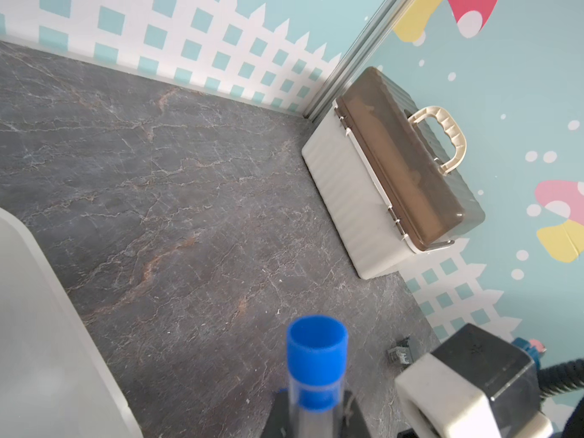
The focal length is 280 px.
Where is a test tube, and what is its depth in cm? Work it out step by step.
Position in the image: (315, 335)
Opposite edges: (290, 412), (342, 412)
Size in pixels = 342 - 290 = 52 px
Real size ≈ 1.4 cm
Distance = focal length * real size / size in pixels = 280 * 1.4 / 52 = 7.5 cm
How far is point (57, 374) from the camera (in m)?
0.220
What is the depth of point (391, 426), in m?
0.420
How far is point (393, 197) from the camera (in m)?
0.477
